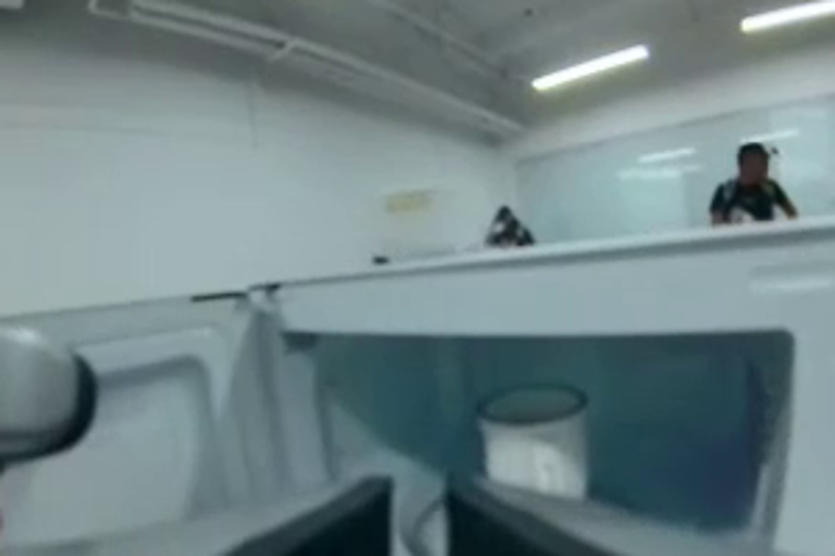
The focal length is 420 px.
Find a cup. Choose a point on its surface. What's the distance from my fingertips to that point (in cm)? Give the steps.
Where the fingertips would meet: pixel (381, 477), depth ≈ 10.7 cm
Cup: pixel (537, 442), depth ≈ 21.2 cm
Forward = object depth - fingertip depth = 21.2 - 10.7 = 10.5 cm
Right of the fingertips ≈ 7.7 cm
Down from the fingertips ≈ 3.5 cm
Distance = √(forward² + right² + down²) = √(10.5² + 7.7² + 3.5²) = 13.5 cm
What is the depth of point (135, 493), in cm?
18.9
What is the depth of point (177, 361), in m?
0.215
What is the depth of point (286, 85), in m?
3.276
